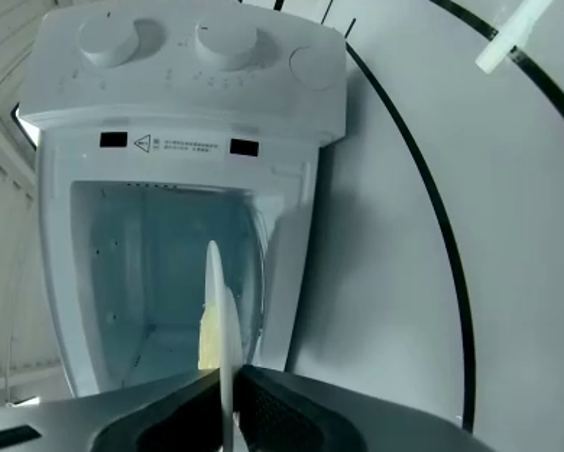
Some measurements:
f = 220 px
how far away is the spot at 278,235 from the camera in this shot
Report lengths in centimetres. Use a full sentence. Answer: The spot at 278,235 lies at roughly 19 centimetres from the camera.
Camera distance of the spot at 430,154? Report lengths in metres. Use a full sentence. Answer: The camera sees the spot at 430,154 at a depth of 0.12 metres.
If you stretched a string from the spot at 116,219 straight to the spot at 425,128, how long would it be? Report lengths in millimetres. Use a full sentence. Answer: The estimated distance from the spot at 425,128 to the spot at 116,219 is 356 millimetres.
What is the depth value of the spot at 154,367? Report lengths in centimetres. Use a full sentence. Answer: The depth of the spot at 154,367 is 27 centimetres.
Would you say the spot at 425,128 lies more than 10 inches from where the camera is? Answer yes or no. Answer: no
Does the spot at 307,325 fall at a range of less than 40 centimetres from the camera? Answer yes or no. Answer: yes
